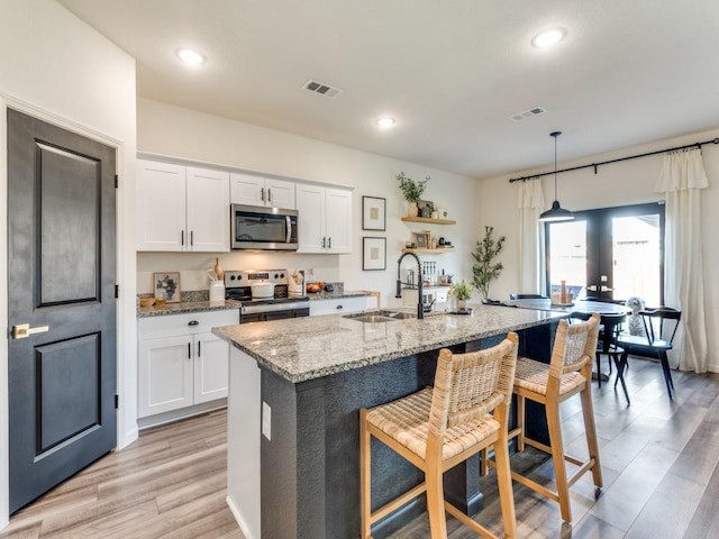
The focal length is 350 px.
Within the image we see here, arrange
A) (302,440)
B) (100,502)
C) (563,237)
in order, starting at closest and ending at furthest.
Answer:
1. (302,440)
2. (100,502)
3. (563,237)

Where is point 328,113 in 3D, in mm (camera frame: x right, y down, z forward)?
(-328, -1654, 3680)

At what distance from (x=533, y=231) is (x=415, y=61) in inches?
157

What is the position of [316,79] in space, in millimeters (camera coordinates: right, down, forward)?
(-371, -1633, 2969)

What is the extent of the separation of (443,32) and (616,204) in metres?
4.06

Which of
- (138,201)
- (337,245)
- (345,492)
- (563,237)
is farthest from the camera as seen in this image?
(563,237)

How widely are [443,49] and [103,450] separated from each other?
378 centimetres

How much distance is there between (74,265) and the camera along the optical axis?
7.37 ft

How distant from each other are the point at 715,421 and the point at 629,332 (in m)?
1.31

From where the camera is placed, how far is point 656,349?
345 centimetres

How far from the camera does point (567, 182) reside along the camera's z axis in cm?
541

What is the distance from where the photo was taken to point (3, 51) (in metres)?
1.86

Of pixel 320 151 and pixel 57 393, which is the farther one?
pixel 320 151

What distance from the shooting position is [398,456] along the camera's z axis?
69.9 inches

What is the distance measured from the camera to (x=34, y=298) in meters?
2.01

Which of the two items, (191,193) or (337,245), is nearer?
(191,193)

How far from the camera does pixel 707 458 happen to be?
2.36 meters

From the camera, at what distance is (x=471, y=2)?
6.91 feet

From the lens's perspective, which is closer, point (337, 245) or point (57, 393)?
point (57, 393)

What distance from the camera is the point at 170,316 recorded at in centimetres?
288

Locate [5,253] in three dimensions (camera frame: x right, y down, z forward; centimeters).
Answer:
(-190, -9, 186)

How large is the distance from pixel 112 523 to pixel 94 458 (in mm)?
751

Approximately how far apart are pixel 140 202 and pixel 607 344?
487cm
